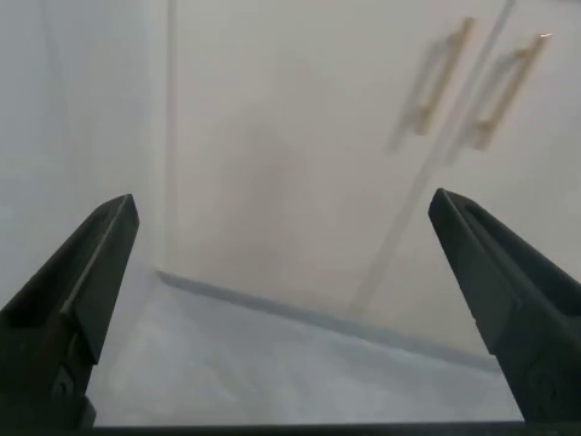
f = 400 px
> Is the camera more than 30 centimeters away from the point at (287, 199)?
1. No
2. Yes
2
> Is the camera more than 180 centimeters away from the point at (391, 337)?
1. Yes
2. No
2
> Is the camera more than 80 centimeters away from the point at (12, 181)?
1. Yes
2. No
2
> Is the camera more than 20 centimeters away from the point at (262, 161)?
1. Yes
2. No
1
> Is the camera more than 13 centimeters away from the point at (50, 28)?
1. No
2. Yes
2
> Is the camera more than 80 centimeters away from the point at (279, 85)?
1. Yes
2. No
2
